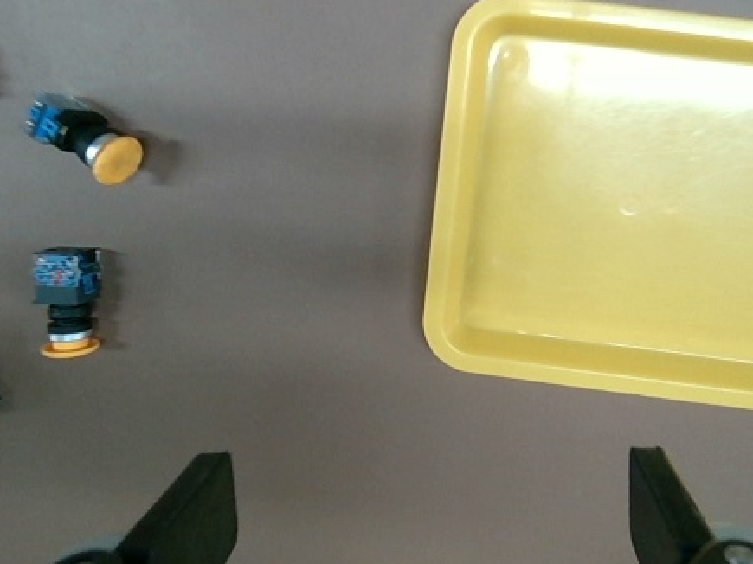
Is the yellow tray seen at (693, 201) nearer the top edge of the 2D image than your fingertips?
yes

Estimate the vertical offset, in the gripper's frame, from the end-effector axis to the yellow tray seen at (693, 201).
up: 3.4 centimetres

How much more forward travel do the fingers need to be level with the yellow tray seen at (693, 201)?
31.6 centimetres

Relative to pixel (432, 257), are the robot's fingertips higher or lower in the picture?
lower

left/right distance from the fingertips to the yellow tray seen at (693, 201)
right: 16.8 centimetres

